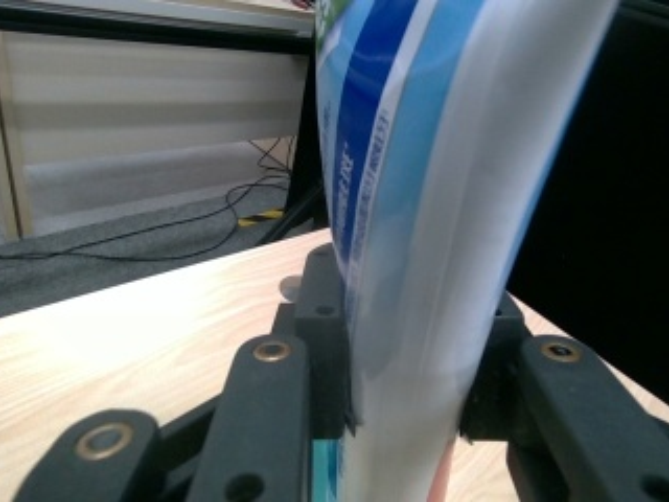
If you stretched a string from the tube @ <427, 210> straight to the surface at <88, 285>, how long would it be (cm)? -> around 151.4 centimeters
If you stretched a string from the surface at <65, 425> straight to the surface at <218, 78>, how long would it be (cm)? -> around 150.1 centimeters
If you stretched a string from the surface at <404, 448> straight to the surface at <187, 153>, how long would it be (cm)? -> around 220.8 centimeters
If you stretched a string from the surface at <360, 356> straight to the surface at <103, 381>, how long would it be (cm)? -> around 33.8 centimeters
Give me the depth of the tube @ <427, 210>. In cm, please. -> around 6.0 centimeters
